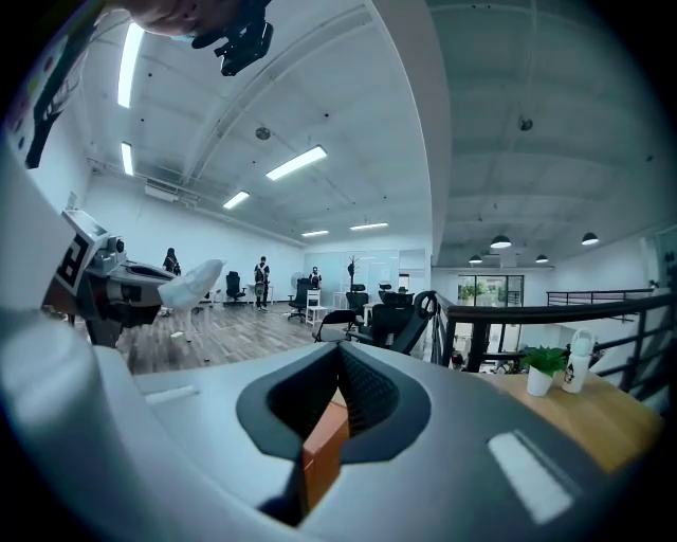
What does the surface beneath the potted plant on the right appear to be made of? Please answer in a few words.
Wood, by its appearance
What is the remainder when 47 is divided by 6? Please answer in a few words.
The remainder is 5
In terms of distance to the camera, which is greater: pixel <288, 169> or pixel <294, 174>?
That's pixel <294, 174>.
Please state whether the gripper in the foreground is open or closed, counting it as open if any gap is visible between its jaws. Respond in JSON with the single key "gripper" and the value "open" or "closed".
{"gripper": "open"}
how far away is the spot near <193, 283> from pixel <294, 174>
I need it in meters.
Approximately 4.18 m.
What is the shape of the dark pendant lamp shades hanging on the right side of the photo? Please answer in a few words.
Dome-shaped
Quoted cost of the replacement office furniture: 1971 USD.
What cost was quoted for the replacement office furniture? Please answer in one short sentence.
The quoted cost was 1971 USD.
